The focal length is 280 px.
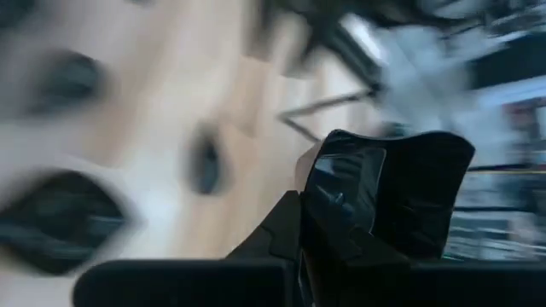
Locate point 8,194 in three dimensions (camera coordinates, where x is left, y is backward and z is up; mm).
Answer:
(223, -231, -32)

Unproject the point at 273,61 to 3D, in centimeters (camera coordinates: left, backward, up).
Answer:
(0.0, -47.9, 16.3)

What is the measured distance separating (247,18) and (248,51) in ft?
0.20

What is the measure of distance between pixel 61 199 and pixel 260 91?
11.81 inches

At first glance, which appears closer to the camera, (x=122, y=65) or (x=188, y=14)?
(x=122, y=65)

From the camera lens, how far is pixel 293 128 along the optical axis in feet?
1.60

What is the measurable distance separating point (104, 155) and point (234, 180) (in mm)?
162

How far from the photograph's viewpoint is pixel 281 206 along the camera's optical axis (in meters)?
0.09

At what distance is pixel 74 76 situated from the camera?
275 mm

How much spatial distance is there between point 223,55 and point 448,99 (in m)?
3.73

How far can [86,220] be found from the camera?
0.856 feet

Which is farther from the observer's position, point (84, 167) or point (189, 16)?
point (189, 16)

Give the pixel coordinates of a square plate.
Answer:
(384,196)

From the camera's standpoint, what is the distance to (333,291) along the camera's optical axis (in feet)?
0.22

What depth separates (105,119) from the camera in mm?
289

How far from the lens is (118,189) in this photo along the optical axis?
28.7 cm

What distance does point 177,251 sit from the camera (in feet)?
1.05

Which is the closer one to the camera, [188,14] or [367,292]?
[367,292]
